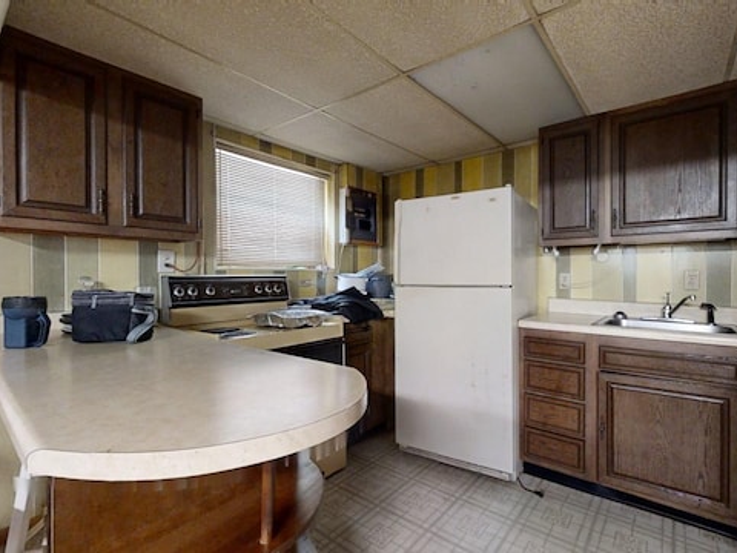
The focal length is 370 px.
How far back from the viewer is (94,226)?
5.65 feet

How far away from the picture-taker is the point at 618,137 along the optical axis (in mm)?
2018

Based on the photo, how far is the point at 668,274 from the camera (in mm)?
2077

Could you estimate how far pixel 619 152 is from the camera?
2.02m

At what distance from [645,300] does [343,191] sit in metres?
2.32

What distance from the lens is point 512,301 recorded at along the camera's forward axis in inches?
80.2

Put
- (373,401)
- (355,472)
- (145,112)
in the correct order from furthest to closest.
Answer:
1. (373,401)
2. (355,472)
3. (145,112)

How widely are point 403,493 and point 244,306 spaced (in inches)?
55.0

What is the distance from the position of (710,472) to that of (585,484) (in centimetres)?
59

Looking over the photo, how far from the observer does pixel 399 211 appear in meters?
2.48

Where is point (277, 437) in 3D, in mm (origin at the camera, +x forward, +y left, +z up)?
(592, 136, -247)

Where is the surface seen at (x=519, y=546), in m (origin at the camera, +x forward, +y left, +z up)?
(1.59, -0.68, -1.19)

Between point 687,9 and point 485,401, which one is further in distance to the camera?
point 485,401

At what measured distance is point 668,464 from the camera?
5.40 ft

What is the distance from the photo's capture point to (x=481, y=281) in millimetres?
2113

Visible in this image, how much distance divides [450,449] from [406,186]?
220cm

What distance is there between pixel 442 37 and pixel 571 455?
7.07 feet

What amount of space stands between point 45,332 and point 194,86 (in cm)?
129

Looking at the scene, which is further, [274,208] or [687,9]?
[274,208]

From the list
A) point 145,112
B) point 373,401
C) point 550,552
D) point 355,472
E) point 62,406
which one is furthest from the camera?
point 373,401

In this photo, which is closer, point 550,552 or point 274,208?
point 550,552

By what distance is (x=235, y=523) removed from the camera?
0.80 m

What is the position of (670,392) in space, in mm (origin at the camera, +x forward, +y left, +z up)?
(1640, -1442, -552)
